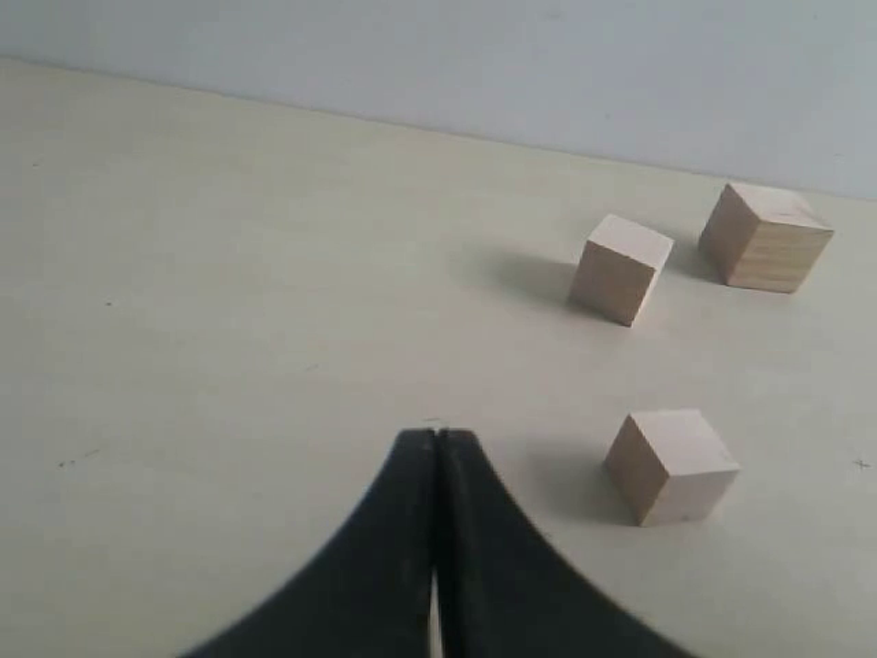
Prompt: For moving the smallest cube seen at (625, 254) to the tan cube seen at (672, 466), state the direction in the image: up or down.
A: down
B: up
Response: A: down

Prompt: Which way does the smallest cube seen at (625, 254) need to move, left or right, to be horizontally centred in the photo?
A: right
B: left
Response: B: left

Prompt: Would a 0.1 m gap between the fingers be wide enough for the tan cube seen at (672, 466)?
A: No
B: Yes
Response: B: Yes

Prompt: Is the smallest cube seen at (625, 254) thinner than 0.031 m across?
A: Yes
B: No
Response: B: No

